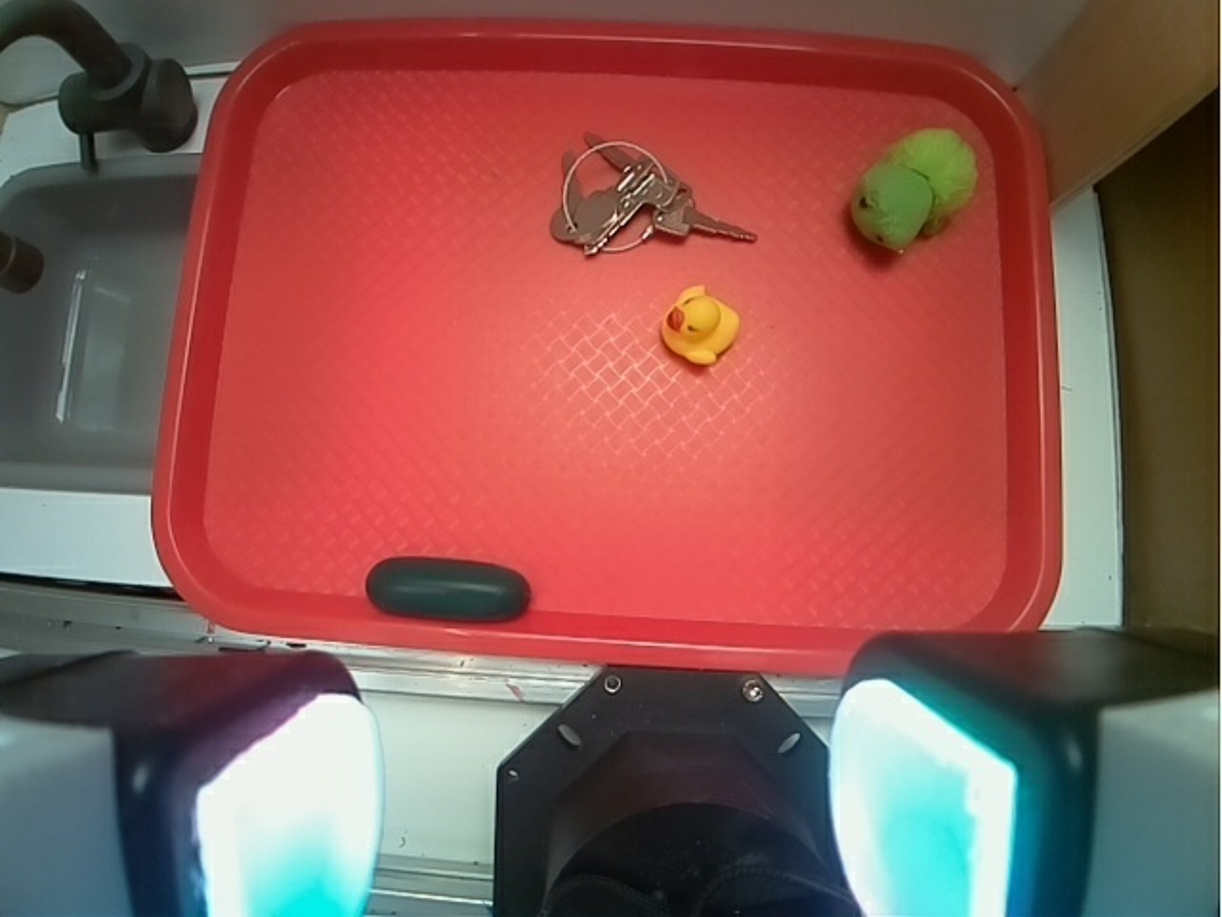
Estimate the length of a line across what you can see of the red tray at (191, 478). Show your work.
Physical size ≈ 42.4 cm
Opposite edges: (176, 320), (1055, 368)
Apparent size = √((1055 - 176)² + (368 - 320)²) = 880 px
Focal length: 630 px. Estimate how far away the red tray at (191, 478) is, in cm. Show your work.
Distance = focal length · physical size / apparent size = 630 · 42.4 / 880 = 30.4 cm
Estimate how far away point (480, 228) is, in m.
0.31
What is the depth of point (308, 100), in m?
0.32
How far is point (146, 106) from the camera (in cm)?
29.8
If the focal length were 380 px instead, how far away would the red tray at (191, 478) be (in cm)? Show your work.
Distance = focal length · physical size / apparent size = 380 · 42.4 / 880 = 18.3 cm
